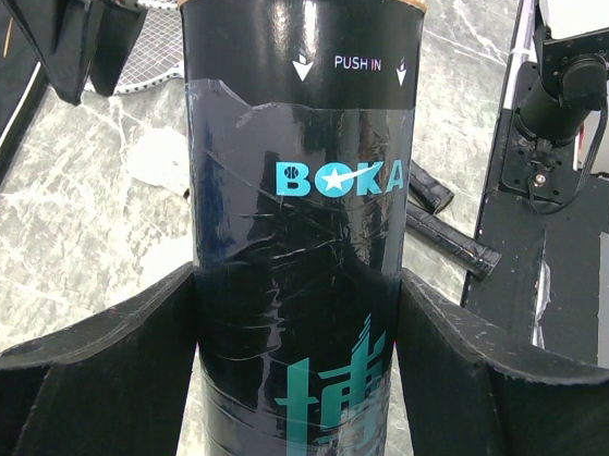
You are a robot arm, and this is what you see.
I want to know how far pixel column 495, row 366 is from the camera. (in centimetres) 6.7 cm, roughly.
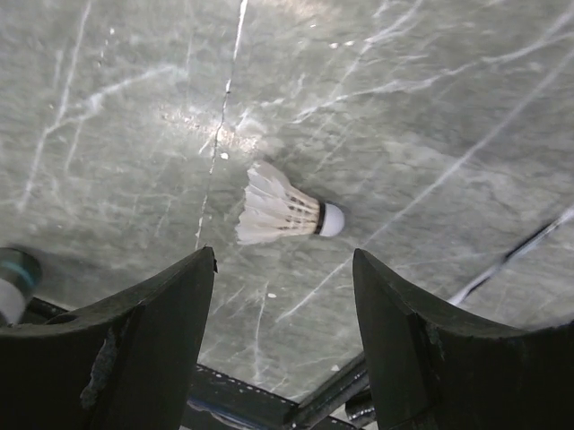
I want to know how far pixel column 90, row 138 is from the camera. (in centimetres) 31.5 cm, roughly.
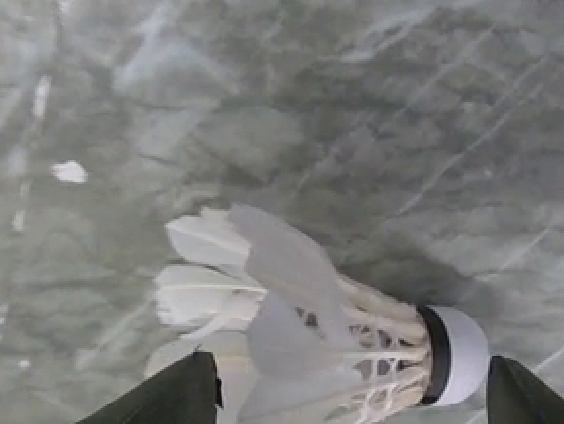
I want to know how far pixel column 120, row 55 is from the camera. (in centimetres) 16.6 cm, roughly.
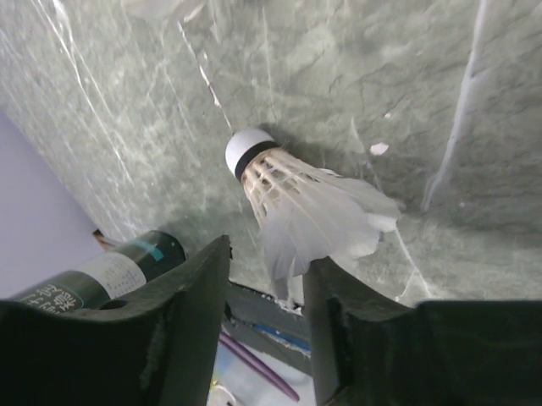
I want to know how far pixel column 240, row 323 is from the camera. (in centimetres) 38.8 cm, roughly.
